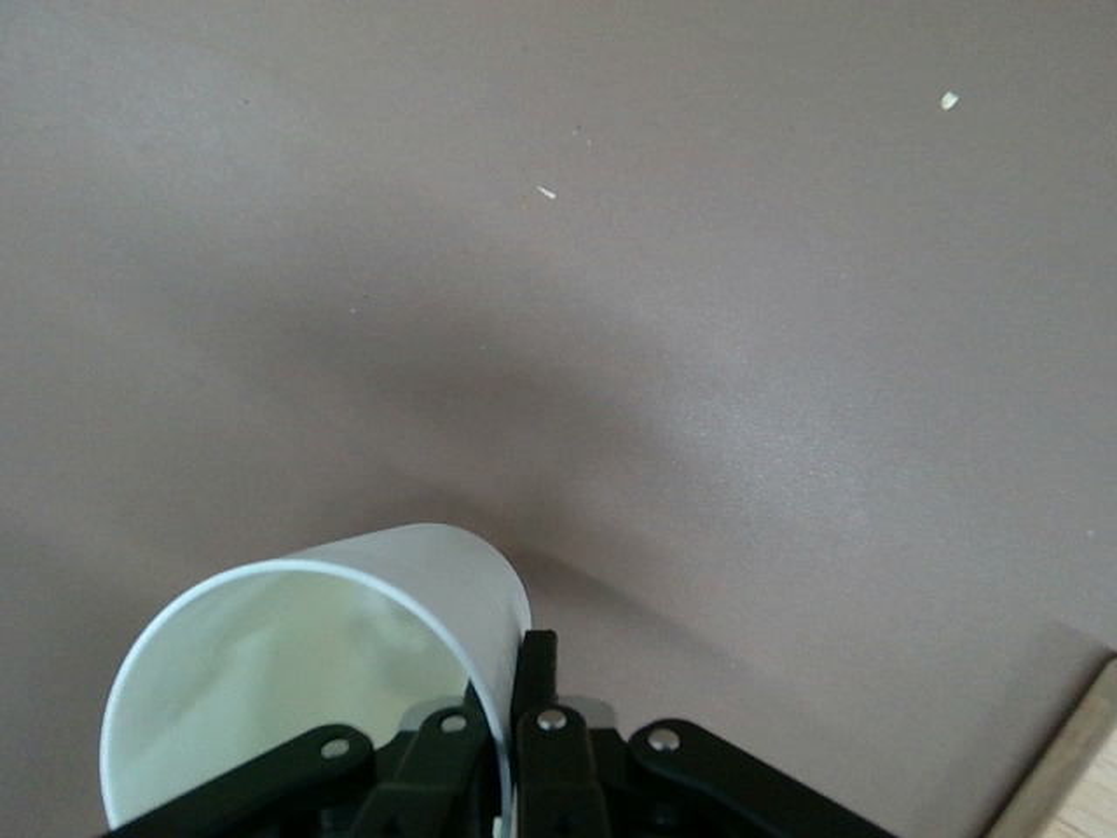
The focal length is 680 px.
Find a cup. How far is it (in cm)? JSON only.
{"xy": [358, 629], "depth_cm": 20.4}
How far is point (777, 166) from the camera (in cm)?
21.0
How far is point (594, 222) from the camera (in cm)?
21.4
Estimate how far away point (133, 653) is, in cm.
12.8
